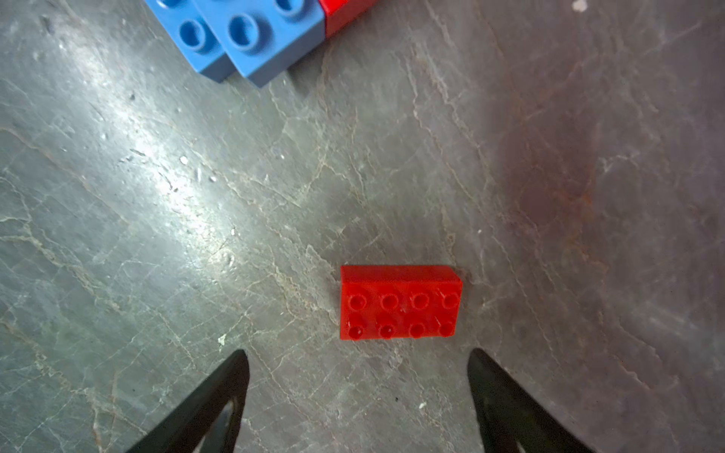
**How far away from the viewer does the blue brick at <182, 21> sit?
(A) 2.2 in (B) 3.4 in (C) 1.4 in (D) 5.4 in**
B

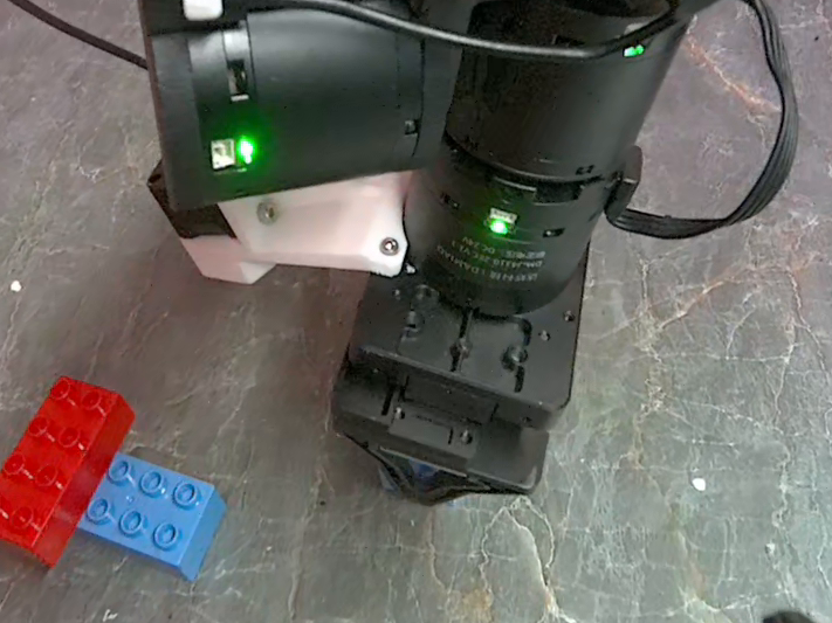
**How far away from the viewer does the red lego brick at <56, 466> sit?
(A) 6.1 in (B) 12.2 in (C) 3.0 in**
B

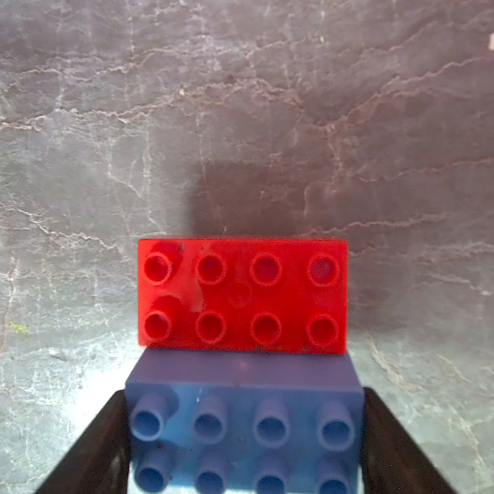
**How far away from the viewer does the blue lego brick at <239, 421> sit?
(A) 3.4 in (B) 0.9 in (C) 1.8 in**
A

